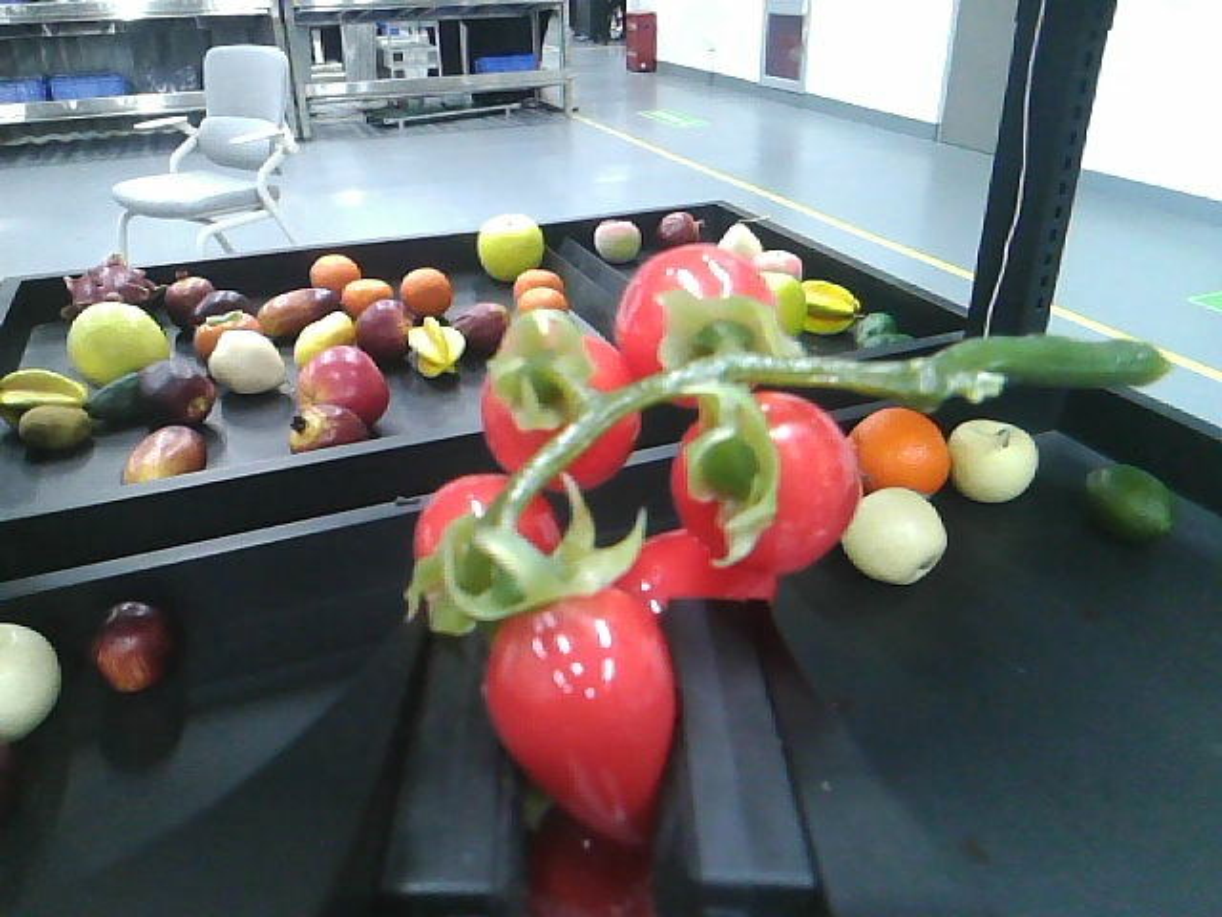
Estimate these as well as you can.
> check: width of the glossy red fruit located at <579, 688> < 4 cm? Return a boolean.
true
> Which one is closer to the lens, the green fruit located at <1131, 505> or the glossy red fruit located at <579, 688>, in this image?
The glossy red fruit, it seems.
